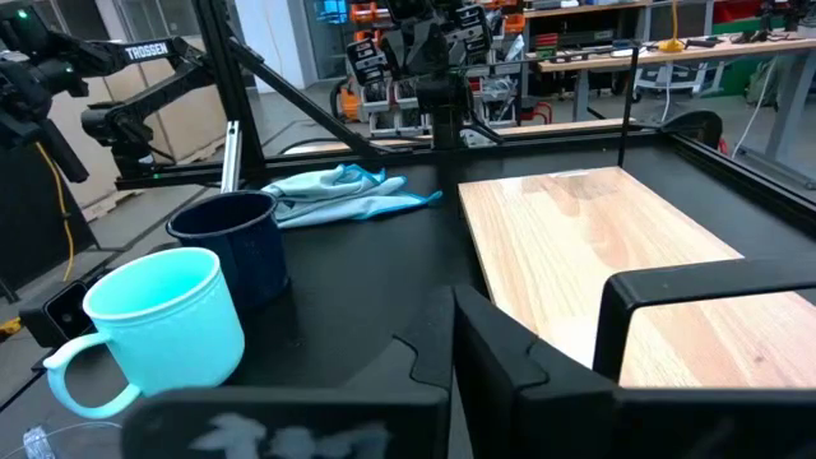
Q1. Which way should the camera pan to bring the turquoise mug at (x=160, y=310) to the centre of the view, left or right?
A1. Left

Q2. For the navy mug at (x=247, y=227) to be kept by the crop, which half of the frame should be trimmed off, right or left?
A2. Right

